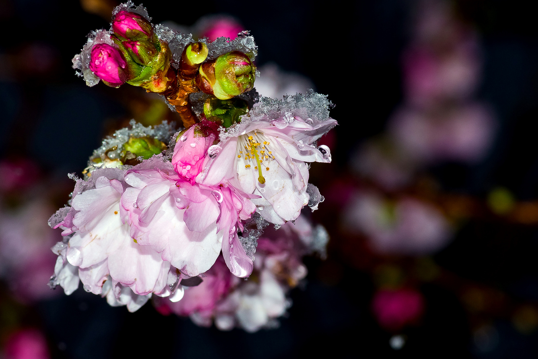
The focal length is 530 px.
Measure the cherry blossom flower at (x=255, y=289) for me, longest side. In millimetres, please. 35 millimetres, roughly.
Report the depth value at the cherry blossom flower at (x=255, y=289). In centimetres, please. About 12.1 centimetres from the camera.
